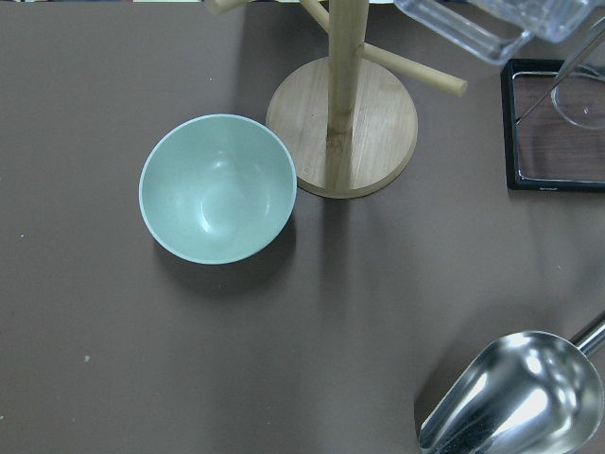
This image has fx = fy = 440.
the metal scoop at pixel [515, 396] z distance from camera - 14.2 inches.
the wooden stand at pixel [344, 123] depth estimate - 16.0 inches.
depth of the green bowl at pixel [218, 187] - 16.7 inches.
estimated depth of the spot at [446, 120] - 17.5 inches.
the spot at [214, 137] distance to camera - 16.0 inches.
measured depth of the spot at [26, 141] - 17.9 inches.
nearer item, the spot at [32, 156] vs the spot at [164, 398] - The spot at [164, 398].
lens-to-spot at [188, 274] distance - 16.3 inches.
